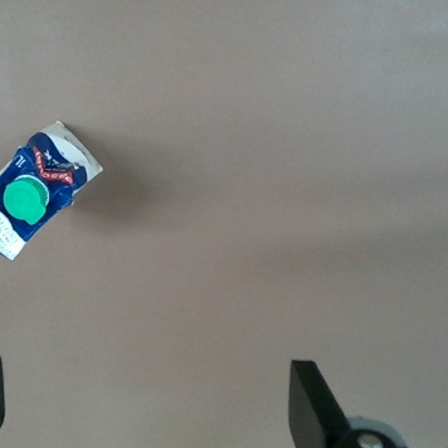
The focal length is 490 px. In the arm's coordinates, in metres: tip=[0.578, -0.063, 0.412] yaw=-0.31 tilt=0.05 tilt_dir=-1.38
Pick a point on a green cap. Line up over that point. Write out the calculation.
Green cap: pixel (24, 193)
Where the gripper would land: (160, 188)
Error right in the image ≈ -0.101 m
Error up in the image ≈ 0.027 m
Image right, in the arm's axes = (cos(yaw), sin(yaw)) = (cos(-0.31), sin(-0.31)) = (0.952, -0.305)
Image up, in the arm's axes = (-sin(yaw), cos(yaw)) = (0.305, 0.952)
Move = error right × image right + error up × image up = -0.101 × (0.952, -0.305) + 0.027 × (0.305, 0.952) = (-0.088, 0.057) m
Goal = tip + move = (0.578, -0.063) + (-0.088, 0.057) = (0.490, -0.006) m
Distance to move = √((-0.088)² + 0.057²) = 0.105 m
Lined up before moving (within 0.02 m)? 0.105 ≥ 0.02, so no
